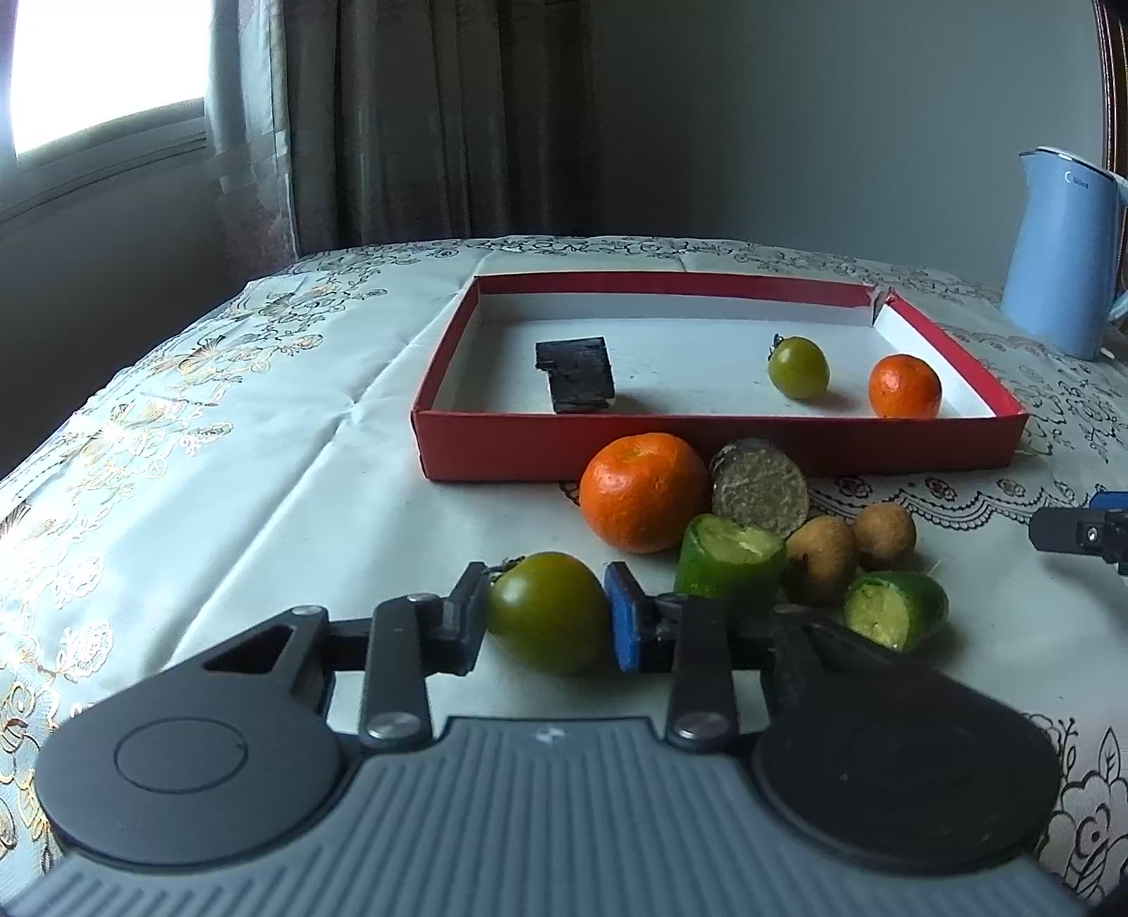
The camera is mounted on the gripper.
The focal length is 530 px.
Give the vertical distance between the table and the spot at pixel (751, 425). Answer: Its height is 3.1 cm.
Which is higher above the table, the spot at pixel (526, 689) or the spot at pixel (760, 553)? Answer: The spot at pixel (760, 553) is higher.
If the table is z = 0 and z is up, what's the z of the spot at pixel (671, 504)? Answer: Its height is 2.5 cm.
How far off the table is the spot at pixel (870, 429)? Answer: Its height is 2.8 cm.
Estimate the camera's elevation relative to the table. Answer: The camera is at 13.7 cm.
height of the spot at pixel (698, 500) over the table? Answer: Its height is 2.4 cm.
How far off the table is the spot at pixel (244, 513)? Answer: Its height is 0.0 cm.
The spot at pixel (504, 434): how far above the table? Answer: Its height is 2.6 cm.
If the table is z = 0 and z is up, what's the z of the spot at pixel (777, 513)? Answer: Its height is 2.3 cm.
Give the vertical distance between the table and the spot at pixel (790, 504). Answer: It's 2.7 cm up.
